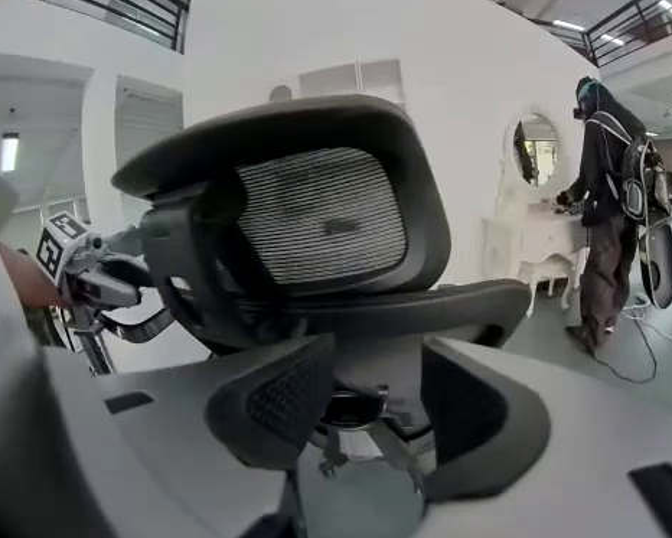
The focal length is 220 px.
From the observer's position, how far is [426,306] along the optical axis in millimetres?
165

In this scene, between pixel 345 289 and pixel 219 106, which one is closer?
pixel 345 289

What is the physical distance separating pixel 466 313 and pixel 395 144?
0.480 feet

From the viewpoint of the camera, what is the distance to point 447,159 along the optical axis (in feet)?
4.15

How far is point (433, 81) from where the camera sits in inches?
42.12

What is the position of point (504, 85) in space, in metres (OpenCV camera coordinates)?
(1.180, -1.313, 0.925)

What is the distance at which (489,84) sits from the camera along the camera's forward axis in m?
0.96

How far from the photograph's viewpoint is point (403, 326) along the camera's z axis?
7.08 inches

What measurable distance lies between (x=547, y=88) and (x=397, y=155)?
2110 millimetres

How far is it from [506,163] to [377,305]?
1.71 metres

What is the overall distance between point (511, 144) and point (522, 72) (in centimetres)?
64.0

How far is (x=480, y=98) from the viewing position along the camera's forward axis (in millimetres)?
1024

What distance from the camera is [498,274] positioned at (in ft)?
4.59

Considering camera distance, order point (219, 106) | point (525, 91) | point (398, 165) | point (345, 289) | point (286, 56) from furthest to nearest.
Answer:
point (219, 106), point (286, 56), point (525, 91), point (345, 289), point (398, 165)

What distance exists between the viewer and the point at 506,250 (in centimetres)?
106.3

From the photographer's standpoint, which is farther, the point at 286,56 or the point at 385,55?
the point at 286,56

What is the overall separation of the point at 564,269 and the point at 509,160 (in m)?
0.92

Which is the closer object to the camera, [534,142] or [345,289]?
[345,289]

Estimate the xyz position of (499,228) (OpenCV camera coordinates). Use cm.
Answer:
(106.7, -23.7, 115.4)

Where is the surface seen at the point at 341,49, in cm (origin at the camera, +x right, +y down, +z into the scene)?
(-4.3, -160.3, 113.6)

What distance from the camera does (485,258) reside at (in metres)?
1.44

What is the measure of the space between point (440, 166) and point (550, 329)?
1430mm

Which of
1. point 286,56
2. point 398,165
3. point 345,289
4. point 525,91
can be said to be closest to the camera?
point 398,165
